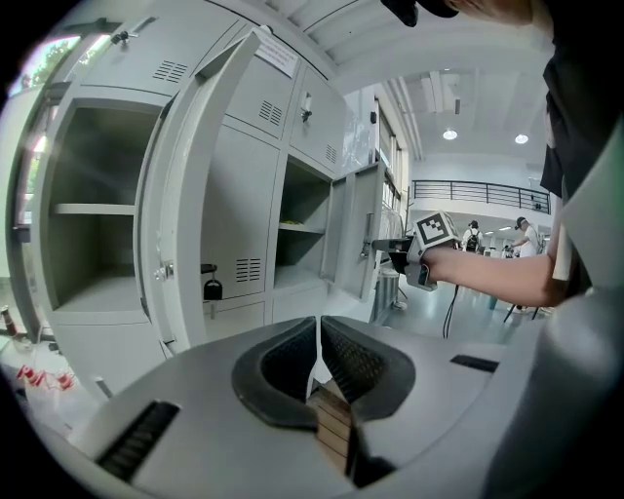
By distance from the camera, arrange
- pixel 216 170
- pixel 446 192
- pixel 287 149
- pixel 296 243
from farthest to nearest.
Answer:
pixel 446 192 → pixel 296 243 → pixel 287 149 → pixel 216 170

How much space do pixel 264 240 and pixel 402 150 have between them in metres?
6.098

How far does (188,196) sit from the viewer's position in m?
0.086

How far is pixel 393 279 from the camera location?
1.676 meters

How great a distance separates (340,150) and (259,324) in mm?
750

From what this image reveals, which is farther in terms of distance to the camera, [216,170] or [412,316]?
[412,316]

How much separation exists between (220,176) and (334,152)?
18.58 inches

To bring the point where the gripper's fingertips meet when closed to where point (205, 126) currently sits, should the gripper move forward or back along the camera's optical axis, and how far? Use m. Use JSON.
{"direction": "back", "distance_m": 0.030}

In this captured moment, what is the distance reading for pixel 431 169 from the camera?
4290 mm

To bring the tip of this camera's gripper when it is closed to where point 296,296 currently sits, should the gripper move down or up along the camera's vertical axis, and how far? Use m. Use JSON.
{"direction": "down", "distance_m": 0.129}

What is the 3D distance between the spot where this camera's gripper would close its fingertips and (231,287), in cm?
31.6

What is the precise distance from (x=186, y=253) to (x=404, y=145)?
6.101 metres

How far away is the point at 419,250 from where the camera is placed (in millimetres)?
264

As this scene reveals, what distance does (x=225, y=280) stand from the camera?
323mm

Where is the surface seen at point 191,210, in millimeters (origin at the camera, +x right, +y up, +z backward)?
(-92, 27, -89)

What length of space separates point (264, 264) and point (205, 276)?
0.519ft

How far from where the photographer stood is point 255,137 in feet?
1.035

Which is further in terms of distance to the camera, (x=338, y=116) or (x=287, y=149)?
(x=338, y=116)

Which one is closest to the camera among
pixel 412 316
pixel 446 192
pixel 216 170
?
pixel 216 170

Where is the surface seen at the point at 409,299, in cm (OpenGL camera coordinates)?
(147.9, -82.4, -197.5)

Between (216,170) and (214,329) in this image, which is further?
(214,329)

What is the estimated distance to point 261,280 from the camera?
15.72 inches

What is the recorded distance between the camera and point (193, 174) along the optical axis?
8.5 centimetres

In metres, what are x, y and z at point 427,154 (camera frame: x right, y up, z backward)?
(4.367, 3.572, -4.292)

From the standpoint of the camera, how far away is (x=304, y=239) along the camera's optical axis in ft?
2.416

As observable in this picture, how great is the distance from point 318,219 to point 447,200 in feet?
19.590

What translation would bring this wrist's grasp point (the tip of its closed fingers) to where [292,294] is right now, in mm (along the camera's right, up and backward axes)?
(-86, -115, -384)
